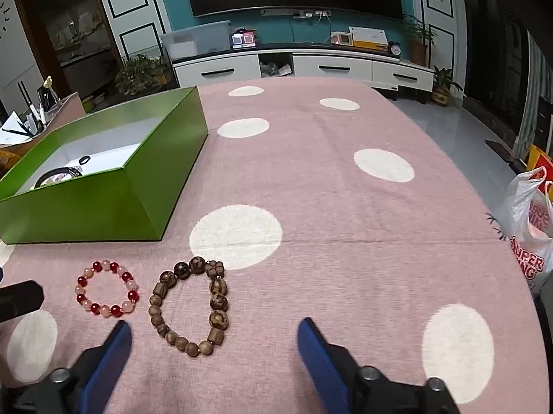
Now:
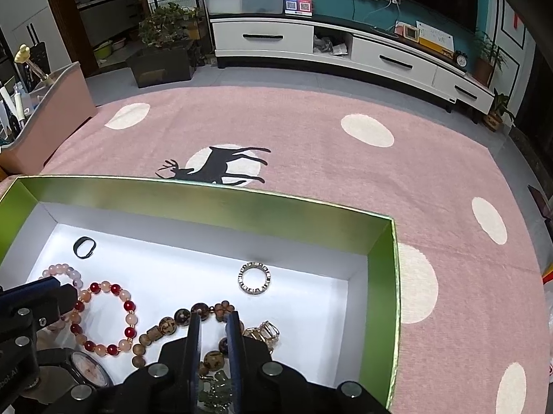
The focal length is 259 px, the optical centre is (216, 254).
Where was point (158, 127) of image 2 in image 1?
hidden
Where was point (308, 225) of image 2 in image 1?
[169, 104]
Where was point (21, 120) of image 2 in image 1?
[44, 123]
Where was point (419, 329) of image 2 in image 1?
[252, 139]
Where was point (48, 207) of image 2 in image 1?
[66, 147]
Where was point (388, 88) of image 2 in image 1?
hidden
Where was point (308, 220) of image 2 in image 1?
[168, 101]
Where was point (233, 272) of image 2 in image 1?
hidden
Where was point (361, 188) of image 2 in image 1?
[227, 110]
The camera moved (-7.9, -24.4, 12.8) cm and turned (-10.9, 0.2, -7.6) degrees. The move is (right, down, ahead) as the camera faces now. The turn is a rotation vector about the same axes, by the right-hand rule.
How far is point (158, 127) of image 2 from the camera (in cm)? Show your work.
Match in image 1: hidden, so can't triangulate
Depth by eye ≈ 28.8 cm
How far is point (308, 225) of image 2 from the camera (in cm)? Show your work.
Match in image 1: (169, 104)
Lens distortion: too large to triangulate
Depth by eye ≈ 12.6 cm
